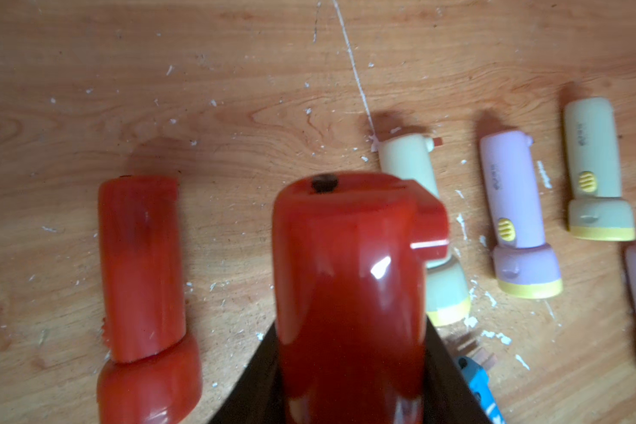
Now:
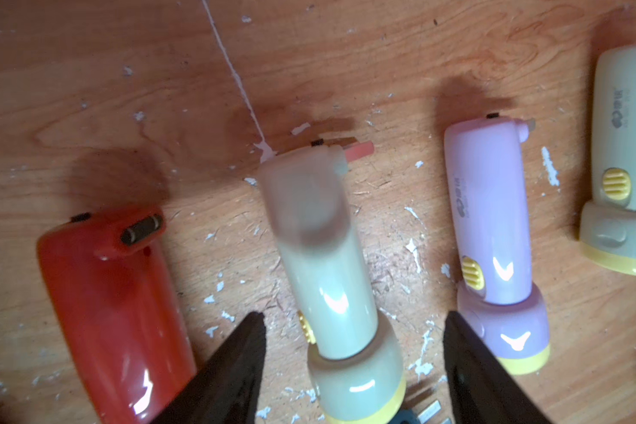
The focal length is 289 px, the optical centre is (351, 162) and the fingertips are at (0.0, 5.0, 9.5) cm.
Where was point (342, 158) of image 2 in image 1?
[431, 140]
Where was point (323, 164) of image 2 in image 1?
[422, 142]
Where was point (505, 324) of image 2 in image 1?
[531, 261]
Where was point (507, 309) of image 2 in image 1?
[531, 250]
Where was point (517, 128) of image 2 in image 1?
[525, 136]
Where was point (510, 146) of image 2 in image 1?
[523, 147]
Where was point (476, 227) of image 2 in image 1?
[507, 195]
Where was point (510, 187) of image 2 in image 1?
[526, 172]
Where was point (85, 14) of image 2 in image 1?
[290, 53]
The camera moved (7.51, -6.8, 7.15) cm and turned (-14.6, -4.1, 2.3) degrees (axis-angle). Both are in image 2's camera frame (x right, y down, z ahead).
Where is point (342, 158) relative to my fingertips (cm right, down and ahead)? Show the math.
Same point in image 1: (431, 140)
Lens distortion: small
Without the rotation = (431, 140) rotated by (14.6, 4.1, -2.3) degrees = (457, 57)
Shift in x = 457 - 342 = 115 px
Pixels from centre = 457 - 351 = 106 px
Depth = (focal length × move right - pixels from centre × move ahead) / shift = (289 × 7.51 - 106 × 7.15) / 115 = (2170.39 - 757.9) / 115 = 1412.49 / 115 = 12.3 cm
Right of the camera = (x - centre x) × depth / focal length = (342 - 351) × 12.3 / 289 = -0.4 cm
Down from the camera = (y - centre y) × depth / focal length = (158 - 162) × 12.3 / 289 = -0.2 cm
Offset = (right, down, depth) - fingertips = (-0.4, -0.2, 12.3) - (0.0, 5.0, 9.5) = (-0.4, -5.2, 2.8) cm
Between the fingers? no
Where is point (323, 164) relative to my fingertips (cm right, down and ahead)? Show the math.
Same point in image 1: (422, 142)
Lens distortion: small
Without the rotation = (422, 142) rotated by (14.6, 4.1, -2.3) degrees = (447, 60)
Shift in x = 447 - 323 = 124 px
Pixels from centre = 447 - 351 = 96 px
Depth = (focal length × move right - pixels from centre × move ahead) / shift = (289 × 7.51 - 96 × 7.15) / 124 = (2170.39 - 686.4) / 124 = 1483.99 / 124 = 12.0 cm
Right of the camera = (x - centre x) × depth / focal length = (323 - 351) × 12.0 / 289 = -1.2 cm
Down from the camera = (y - centre y) × depth / focal length = (164 - 162) × 12.0 / 289 = 0.1 cm
Offset = (right, down, depth) - fingertips = (-1.2, 0.1, 12.0) - (0.0, 5.0, 9.5) = (-1.2, -4.9, 2.5) cm
Between the fingers? no
